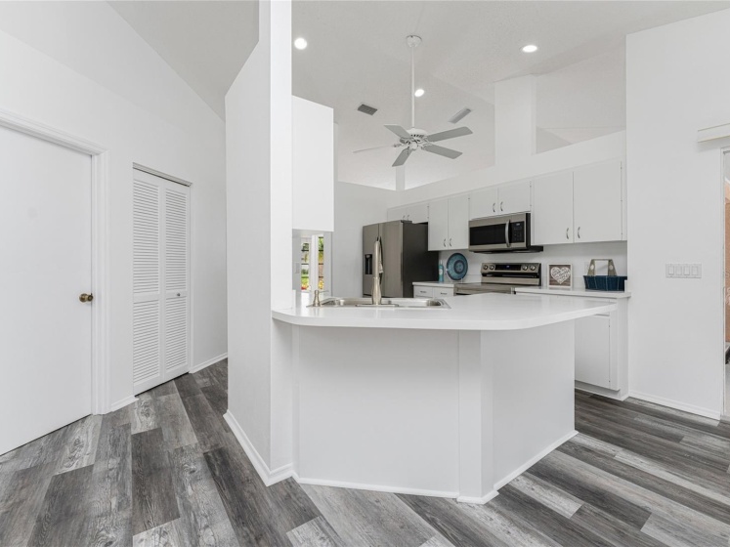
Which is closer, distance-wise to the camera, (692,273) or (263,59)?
(263,59)

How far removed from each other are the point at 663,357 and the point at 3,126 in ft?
15.9

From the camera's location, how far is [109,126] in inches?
110

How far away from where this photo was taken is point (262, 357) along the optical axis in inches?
79.6

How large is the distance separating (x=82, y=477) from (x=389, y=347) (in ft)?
5.76

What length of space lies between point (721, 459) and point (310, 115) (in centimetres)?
308

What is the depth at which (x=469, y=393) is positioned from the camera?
5.49 feet

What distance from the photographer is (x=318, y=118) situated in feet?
7.19

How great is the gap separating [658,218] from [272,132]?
3.02 metres

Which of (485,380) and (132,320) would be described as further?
(132,320)

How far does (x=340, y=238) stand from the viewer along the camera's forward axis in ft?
17.8

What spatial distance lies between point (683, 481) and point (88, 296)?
3897 mm

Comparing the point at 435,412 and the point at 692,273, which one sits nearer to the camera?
the point at 435,412

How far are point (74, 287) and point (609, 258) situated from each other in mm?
4595

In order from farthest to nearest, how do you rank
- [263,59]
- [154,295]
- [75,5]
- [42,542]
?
1. [154,295]
2. [75,5]
3. [263,59]
4. [42,542]

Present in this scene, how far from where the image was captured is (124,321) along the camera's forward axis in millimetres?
2955

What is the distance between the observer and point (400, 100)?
4.50m

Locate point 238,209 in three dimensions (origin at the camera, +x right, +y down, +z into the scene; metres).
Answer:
(-0.84, -0.43, 2.42)

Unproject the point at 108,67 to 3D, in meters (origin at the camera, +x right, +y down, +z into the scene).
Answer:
(-1.99, -1.60, 2.84)

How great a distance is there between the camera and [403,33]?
3174 mm

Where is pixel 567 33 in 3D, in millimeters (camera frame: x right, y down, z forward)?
(1733, -2056, 3106)

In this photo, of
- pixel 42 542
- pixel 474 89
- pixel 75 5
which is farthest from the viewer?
pixel 474 89

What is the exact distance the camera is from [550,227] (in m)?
3.76
